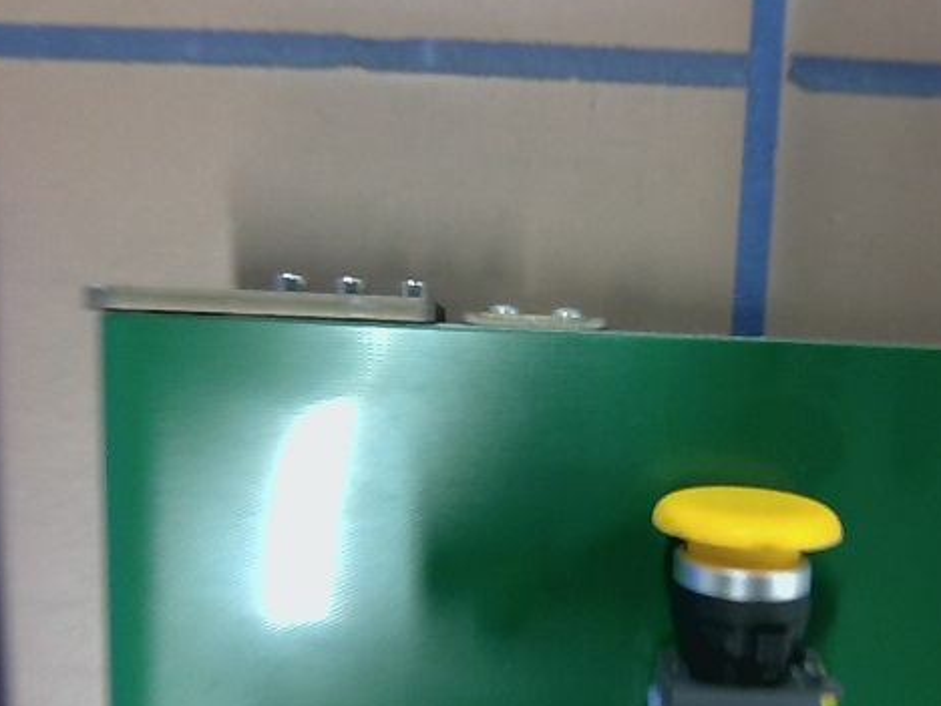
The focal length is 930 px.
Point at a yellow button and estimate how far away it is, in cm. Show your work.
Position in the image: (736, 527)
Edges: (658, 527), (841, 527)
Apparent size = 841 - 658 = 183 px
Real size ≈ 4.2 cm
Depth = focal length × real size / apparent size = 930 × 4.2 / 183 = 21.3 cm
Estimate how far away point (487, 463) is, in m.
0.216
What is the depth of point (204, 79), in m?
0.275
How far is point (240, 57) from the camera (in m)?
0.274
